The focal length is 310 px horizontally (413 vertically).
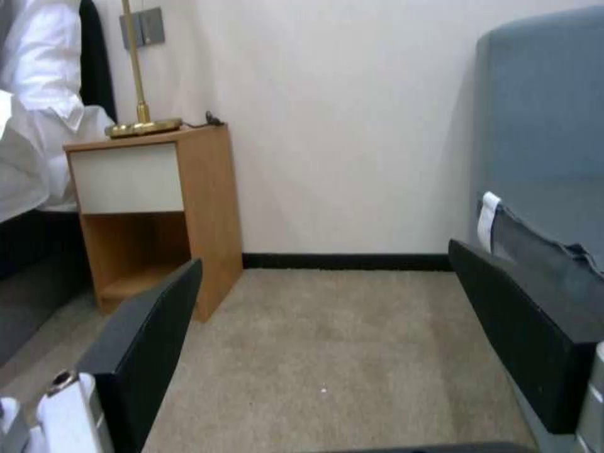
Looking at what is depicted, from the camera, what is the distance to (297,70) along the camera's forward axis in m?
1.05

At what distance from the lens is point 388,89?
994 mm

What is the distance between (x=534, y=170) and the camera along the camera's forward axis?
783 mm

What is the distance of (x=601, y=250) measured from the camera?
0.39 m

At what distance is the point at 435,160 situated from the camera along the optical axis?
3.315ft

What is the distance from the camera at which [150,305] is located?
9.1 cm

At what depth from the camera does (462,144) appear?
982mm

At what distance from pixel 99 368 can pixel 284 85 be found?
1063 millimetres

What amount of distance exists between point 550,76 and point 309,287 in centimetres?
79.4

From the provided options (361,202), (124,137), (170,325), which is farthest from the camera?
(361,202)

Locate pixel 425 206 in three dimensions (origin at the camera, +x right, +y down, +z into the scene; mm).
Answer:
(421, -43, 1050)

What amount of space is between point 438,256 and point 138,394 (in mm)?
1121

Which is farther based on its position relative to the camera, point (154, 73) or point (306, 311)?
point (154, 73)

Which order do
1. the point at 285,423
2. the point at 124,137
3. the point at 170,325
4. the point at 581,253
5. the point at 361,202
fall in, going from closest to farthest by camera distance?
the point at 170,325 < the point at 581,253 < the point at 285,423 < the point at 124,137 < the point at 361,202

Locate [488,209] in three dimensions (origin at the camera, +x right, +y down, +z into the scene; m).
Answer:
(0.407, -0.022, 0.671)

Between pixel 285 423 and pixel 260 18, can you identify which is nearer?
pixel 285 423

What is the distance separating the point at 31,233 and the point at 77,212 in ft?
0.42

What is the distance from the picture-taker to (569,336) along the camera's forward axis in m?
0.07

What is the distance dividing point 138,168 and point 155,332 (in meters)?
0.90

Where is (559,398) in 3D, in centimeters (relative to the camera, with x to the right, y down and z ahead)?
(6.4, 3.3, 7.6)

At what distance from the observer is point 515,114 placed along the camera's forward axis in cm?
78.4

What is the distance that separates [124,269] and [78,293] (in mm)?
236

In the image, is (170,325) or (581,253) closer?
(170,325)
